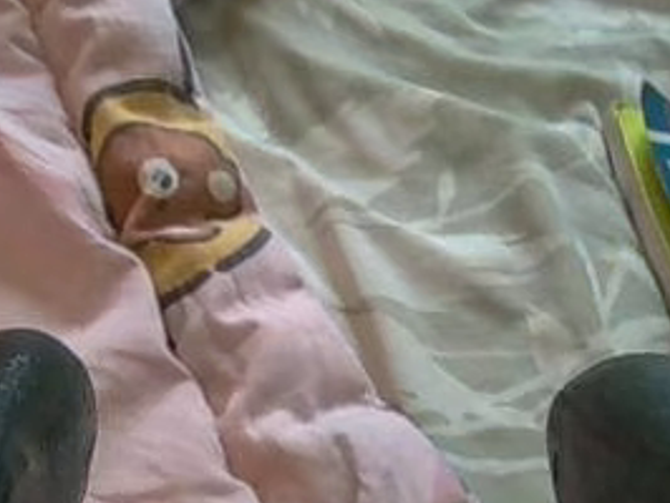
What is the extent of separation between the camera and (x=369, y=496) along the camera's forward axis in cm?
23.1

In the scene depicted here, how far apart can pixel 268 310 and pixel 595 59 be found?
0.194 meters

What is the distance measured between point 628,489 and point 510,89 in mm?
301

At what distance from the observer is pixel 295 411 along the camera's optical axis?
9.75 inches

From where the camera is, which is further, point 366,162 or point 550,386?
point 366,162

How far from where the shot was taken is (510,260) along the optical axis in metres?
0.316

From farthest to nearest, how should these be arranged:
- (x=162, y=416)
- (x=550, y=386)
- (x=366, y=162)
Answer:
(x=366, y=162), (x=550, y=386), (x=162, y=416)

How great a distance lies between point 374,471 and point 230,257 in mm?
74

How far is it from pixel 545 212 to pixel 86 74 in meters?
0.147

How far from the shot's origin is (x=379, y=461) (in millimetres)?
239

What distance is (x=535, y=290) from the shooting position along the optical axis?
30.8 cm

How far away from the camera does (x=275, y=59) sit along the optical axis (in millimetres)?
367

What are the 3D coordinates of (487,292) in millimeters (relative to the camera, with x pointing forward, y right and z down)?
(306, 44, 13)

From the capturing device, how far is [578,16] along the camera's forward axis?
41.6cm

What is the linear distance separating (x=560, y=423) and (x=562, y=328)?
0.198 m

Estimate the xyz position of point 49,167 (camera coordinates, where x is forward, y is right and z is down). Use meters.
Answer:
(0.271, -0.076, -0.022)

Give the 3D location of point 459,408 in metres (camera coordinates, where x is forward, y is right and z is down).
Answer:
(0.274, 0.033, 0.042)

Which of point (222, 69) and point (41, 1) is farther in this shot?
point (222, 69)

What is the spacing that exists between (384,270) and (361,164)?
4.8 cm

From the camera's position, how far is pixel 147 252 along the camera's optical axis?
0.894 ft

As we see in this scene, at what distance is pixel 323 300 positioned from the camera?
28.6 cm

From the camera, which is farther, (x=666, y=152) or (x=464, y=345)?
(x=666, y=152)

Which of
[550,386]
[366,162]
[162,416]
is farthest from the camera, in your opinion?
[366,162]
